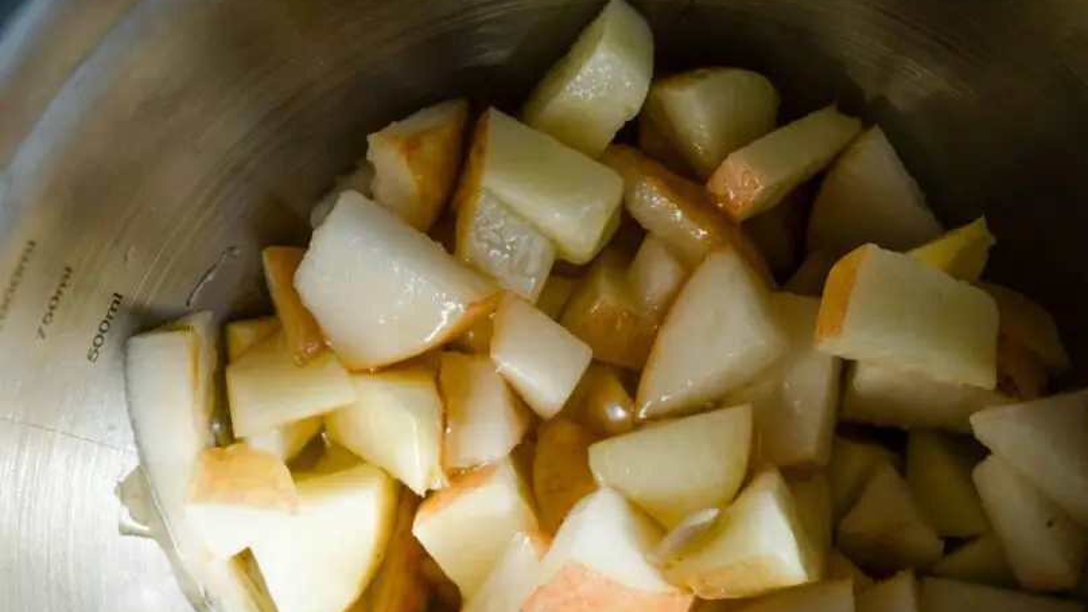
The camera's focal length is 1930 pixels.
[request] Give me the width of the white apple flesh at [387, 287], please.
[reply] To fit around the white apple flesh at [387, 287], the fingers should spread 2.5 cm.
[request] Please report the distance between the lens and the pile of diced apple.
[reply] The distance from the camera to the pile of diced apple is 26.4 cm.
